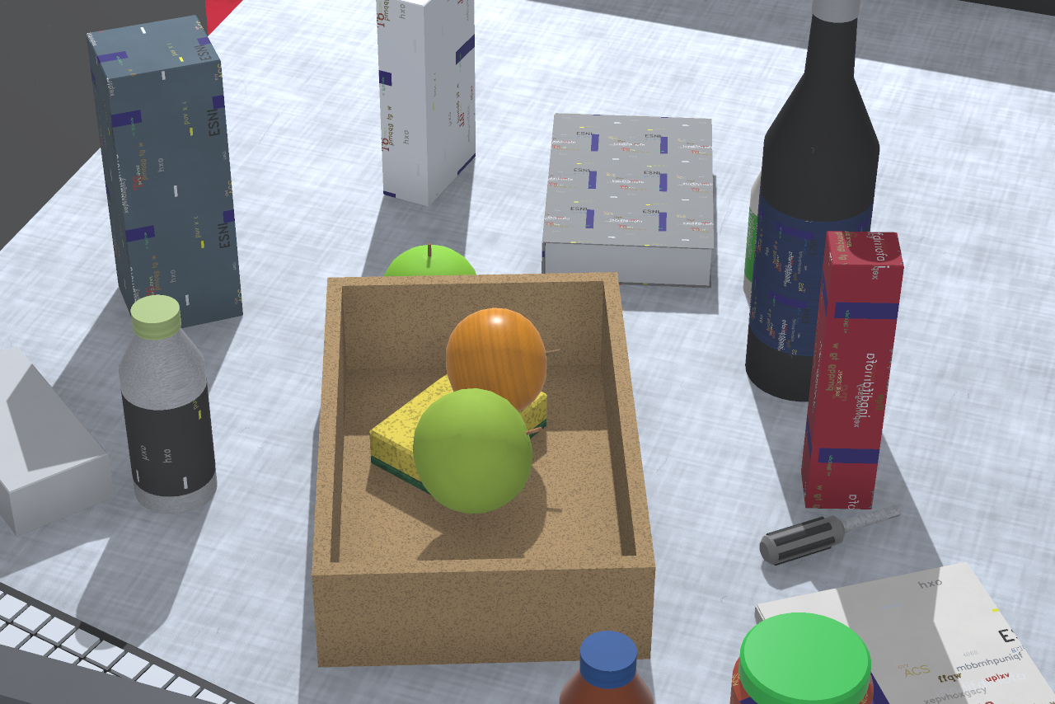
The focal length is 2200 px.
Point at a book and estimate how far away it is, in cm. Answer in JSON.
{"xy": [630, 199], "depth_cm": 166.8}
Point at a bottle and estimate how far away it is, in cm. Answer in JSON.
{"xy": [808, 200], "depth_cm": 143.1}
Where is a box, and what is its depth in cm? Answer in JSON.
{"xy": [851, 368], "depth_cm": 136.9}
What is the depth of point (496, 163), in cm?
177.4
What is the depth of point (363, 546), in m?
1.403
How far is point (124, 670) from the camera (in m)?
1.294
